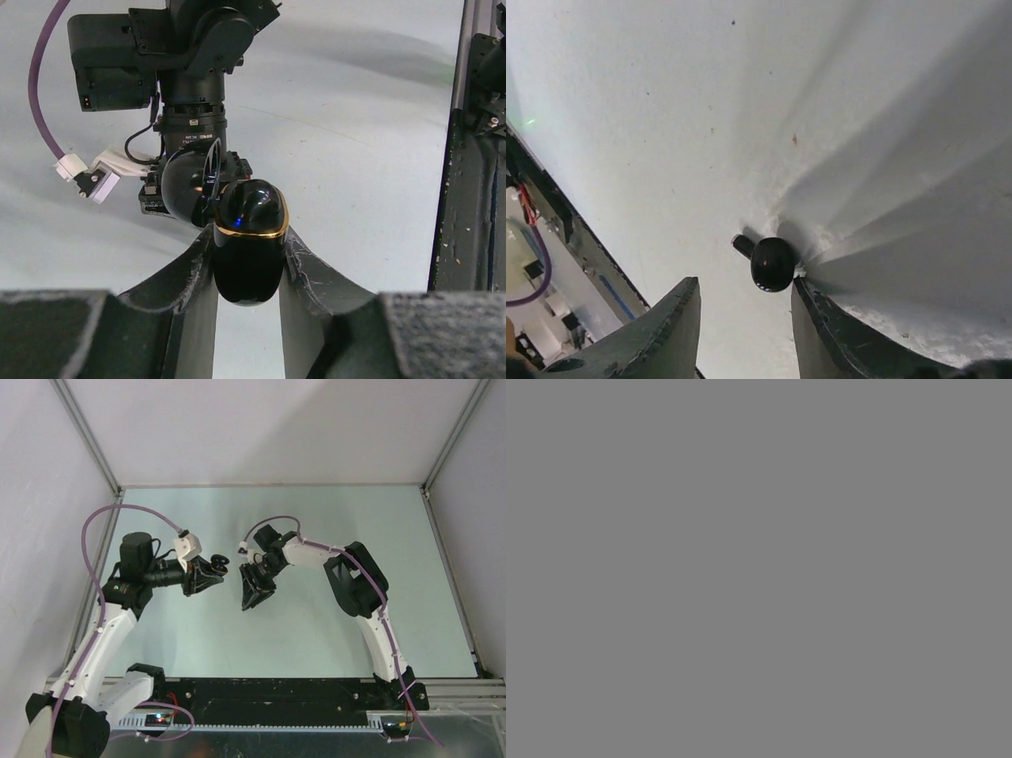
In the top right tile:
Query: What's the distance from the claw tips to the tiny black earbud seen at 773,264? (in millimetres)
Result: approx. 15 millimetres
